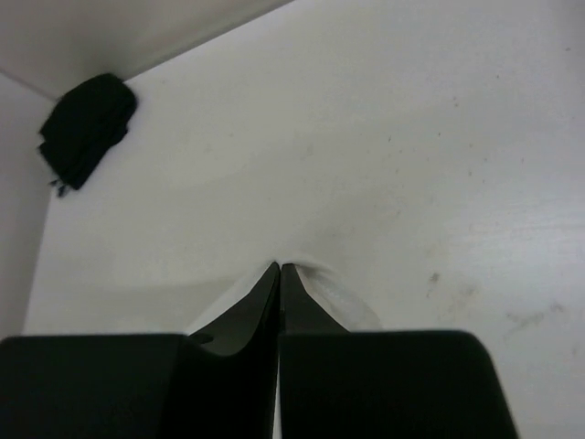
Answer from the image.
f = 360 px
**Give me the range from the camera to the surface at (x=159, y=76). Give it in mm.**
Approximately 642 mm.

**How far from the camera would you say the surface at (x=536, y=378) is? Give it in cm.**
Approximately 28.6 cm.

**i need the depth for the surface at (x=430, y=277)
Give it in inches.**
Approximately 13.5 in.

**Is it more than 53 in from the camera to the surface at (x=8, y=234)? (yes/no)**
No.

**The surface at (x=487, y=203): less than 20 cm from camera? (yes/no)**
No.

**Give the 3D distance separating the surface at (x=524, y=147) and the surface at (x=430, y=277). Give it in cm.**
Approximately 14.9 cm.

